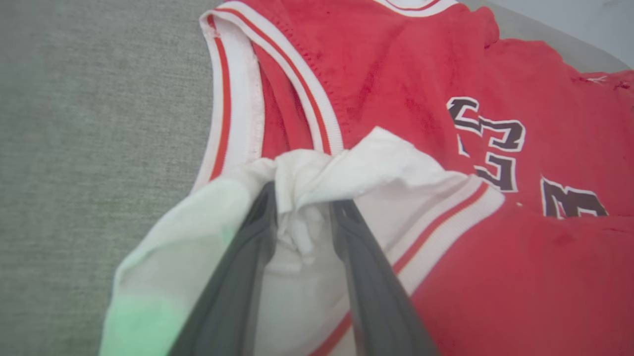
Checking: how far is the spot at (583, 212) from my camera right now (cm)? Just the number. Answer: 15.3
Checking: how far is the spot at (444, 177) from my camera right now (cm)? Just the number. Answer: 11.1
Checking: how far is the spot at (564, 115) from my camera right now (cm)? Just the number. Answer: 19.4
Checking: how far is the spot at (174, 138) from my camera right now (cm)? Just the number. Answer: 10.7
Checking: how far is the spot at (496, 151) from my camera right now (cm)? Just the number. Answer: 15.3
